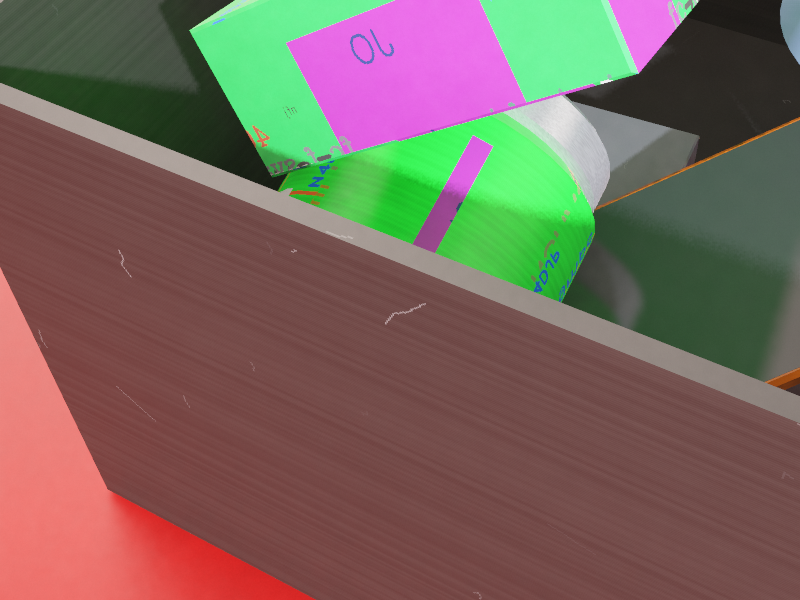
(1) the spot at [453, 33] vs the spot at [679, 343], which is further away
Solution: It's the spot at [679, 343].
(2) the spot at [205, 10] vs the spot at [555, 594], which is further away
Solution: It's the spot at [205, 10].
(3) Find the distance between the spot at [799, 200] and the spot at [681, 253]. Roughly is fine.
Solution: My estimate is 38 mm.
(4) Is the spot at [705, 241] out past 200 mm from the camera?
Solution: Yes.
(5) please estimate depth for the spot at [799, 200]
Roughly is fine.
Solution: Around 349 mm.
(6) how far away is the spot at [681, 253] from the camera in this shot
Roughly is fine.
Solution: The camera is 352 mm from the spot at [681, 253].
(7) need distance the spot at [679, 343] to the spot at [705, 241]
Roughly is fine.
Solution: I'd say 34 mm.
